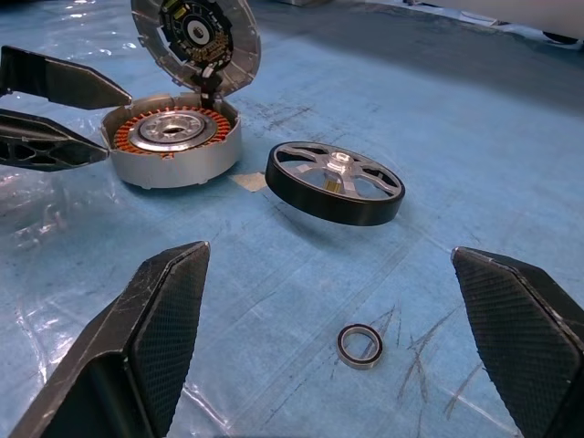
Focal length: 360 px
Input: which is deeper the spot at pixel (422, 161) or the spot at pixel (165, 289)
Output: the spot at pixel (422, 161)
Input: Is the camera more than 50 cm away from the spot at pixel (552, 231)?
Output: no
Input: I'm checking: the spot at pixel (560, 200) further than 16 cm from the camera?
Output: yes
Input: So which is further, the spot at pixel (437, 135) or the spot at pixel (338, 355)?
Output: the spot at pixel (437, 135)
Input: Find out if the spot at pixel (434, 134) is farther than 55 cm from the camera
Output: no
